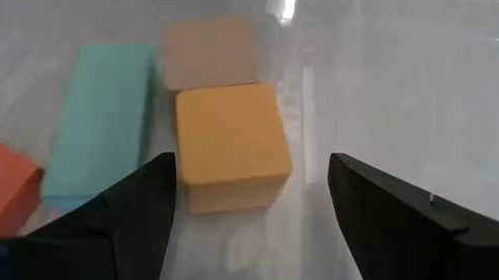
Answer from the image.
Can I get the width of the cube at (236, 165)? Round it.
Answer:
3 cm
